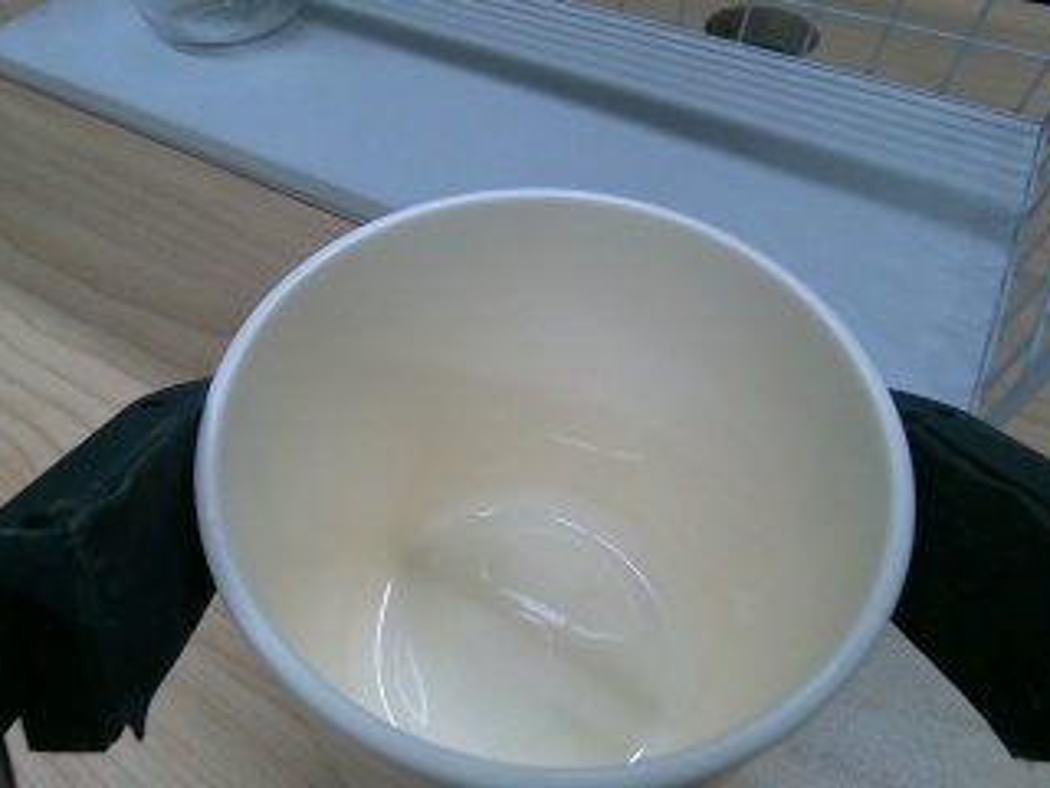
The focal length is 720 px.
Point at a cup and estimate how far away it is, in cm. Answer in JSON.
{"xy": [556, 494], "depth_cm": 14.3}
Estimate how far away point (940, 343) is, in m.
0.186
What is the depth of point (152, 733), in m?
0.148
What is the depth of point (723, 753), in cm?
5.8
